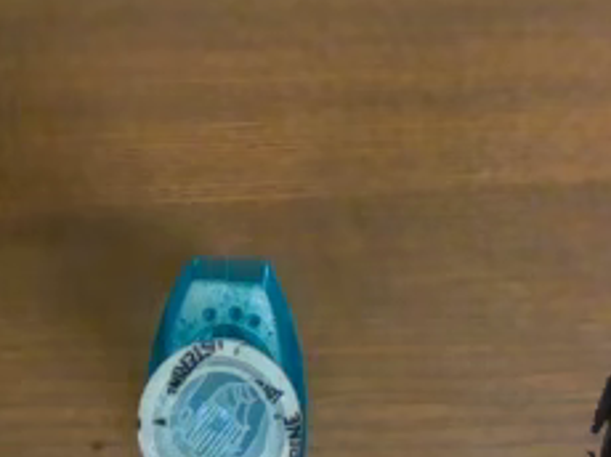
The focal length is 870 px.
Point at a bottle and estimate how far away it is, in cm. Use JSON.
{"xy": [224, 407], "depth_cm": 16.4}
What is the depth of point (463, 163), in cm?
35.1
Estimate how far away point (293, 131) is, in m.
0.361
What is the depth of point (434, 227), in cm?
34.5
